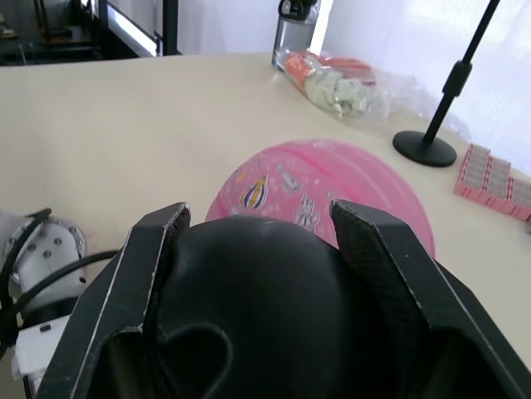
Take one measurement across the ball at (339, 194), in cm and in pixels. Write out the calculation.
True span ≈ 14.0 cm
Edge pixels: (233, 173), (423, 211)
Span in pixels = √((423 − 233)² + (211 − 173)²) = 194 px
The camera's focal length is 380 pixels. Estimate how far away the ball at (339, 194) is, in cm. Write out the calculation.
Distance = focal length × true span / span in pixels = 380 × 14.0 / 194 = 27.4 cm
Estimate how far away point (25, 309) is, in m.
0.251
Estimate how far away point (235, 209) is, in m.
0.270
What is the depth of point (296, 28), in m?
0.837
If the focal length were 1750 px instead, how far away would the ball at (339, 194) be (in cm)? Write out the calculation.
Distance = focal length × true span / span in pixels = 1750 × 14.0 / 194 = 126.3 cm
